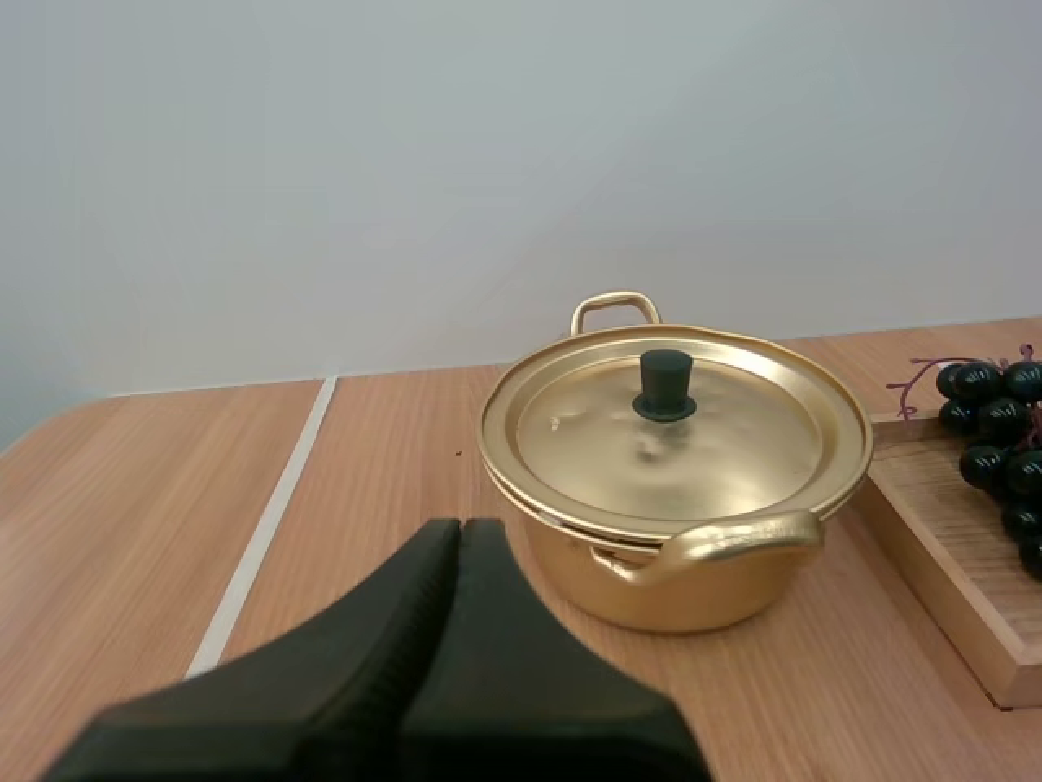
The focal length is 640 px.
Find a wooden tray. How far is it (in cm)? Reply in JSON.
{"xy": [935, 525], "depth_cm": 29.9}
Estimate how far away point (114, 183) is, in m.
0.41
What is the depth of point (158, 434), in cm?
44.3
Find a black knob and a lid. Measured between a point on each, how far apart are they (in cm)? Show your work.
Black knob: pixel (663, 399), depth ≈ 26.9 cm
Lid: pixel (656, 430), depth ≈ 26.5 cm
Difference across the image ≈ 1.3 cm
Depth difference = 26.9 − 26.5 = 0.4 cm
Distance = √(difference across the image² + depth difference²) = √(1.3² + 0.4²) = 1.4 cm
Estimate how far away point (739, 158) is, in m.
0.42
